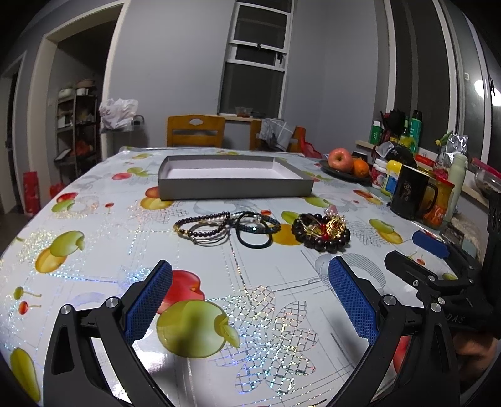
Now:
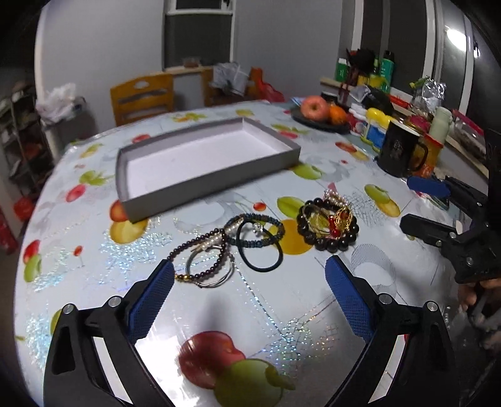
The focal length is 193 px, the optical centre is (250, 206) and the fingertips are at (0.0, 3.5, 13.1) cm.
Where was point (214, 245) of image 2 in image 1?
[218, 221]
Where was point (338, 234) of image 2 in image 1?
[328, 239]
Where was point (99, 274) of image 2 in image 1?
[119, 220]
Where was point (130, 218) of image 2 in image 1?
[160, 197]
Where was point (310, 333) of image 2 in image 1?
[274, 300]
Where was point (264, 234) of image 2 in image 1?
[261, 224]
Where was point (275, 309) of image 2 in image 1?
[250, 274]
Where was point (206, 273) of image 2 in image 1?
[203, 236]
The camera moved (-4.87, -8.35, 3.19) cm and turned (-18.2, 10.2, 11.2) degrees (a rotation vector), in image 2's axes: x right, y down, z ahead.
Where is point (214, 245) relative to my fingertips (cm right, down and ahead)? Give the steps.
Same point in image 1: (218, 221)
Lens distortion: small
Without the rotation = (218, 221) rotated by (18.2, -10.2, -11.2) degrees = (178, 168)
Disparity in y = 168 - 245 = -77 px
Pixels from centre = 168 - 206 = -38 px
Depth = (focal length · move down - pixels from centre · move ahead) / disparity = (193 · (-8.35) - (-38) · 3.19) / (-77) = (-1611.55 - (-121.22)) / (-77) = -1490.33 / (-77) = 19.4 cm
Right of the camera ≈ -3.8 cm
Down from the camera ≈ 3.9 cm
Offset = (right, down, depth) - fingertips = (-3.8, 3.9, 19.4) - (0.0, 3.5, 13.1) = (-3.8, 0.4, 6.3) cm
Between the fingers? no
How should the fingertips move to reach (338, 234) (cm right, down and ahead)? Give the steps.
Same point in image 1: (328, 239)
Lens distortion: small
Without the rotation = (328, 239) rotated by (18.2, -10.2, -11.2) degrees = (289, 165)
Disparity in y = 165 - 234 = -69 px
Pixels from centre = 165 - 206 = -41 px
Depth = (focal length · move down - pixels from centre · move ahead) / disparity = (193 · (-8.35) - (-41) · 3.19) / (-69) = (-1611.55 - (-130.79)) / (-69) = -1480.76 / (-69) = 21.5 cm
Right of the camera ≈ 10.6 cm
Down from the camera ≈ 3.4 cm
Offset = (right, down, depth) - fingertips = (10.6, 3.4, 21.5) - (0.0, 3.5, 13.1) = (10.6, -0.1, 8.4) cm
Between the fingers? no
